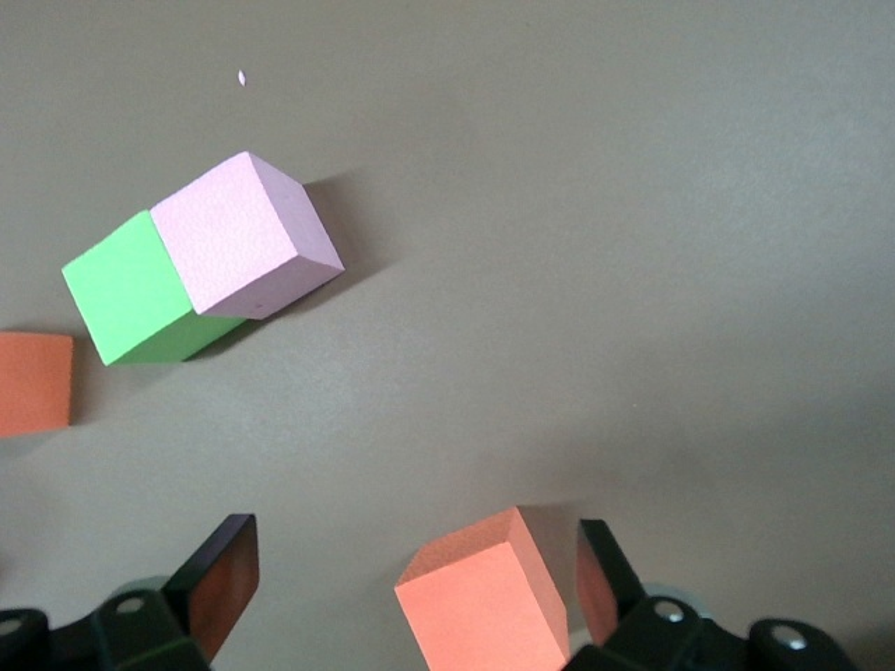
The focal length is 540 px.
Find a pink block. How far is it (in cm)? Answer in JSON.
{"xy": [249, 248], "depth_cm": 26.1}
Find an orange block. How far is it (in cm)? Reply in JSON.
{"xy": [35, 359], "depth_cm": 32.6}
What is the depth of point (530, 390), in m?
0.298
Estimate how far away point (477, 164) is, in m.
0.305
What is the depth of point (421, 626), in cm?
24.8
